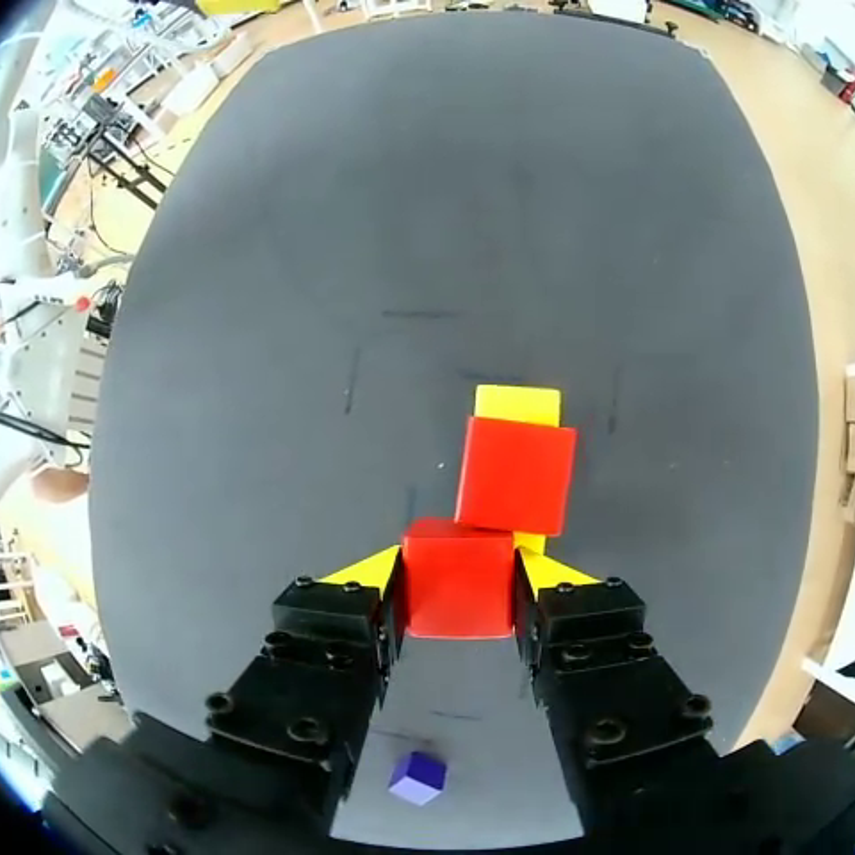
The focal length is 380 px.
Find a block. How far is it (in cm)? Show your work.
Pixel: (515, 462)
Endpoints: (461, 469), (569, 483)
Span in pixels = sqrt((569 - 461)**2 + (483 - 469)**2) = 109 px
Physical span ~ 3.0 cm
Depth = focal length * physical span / span in pixels = 380 * 3.0 / 109 = 10.5 cm
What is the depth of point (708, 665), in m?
0.19
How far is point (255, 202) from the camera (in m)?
0.26
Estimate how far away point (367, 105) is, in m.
0.27
